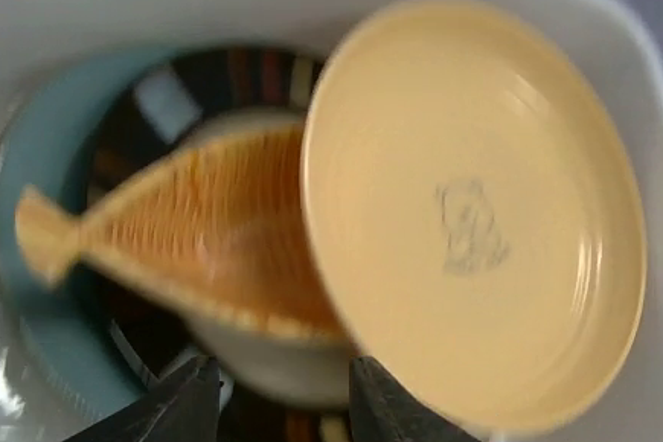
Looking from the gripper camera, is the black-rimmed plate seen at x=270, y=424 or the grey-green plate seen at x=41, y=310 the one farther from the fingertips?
the grey-green plate
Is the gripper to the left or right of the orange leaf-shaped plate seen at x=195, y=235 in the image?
right
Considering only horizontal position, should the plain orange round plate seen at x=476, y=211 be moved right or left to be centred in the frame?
left
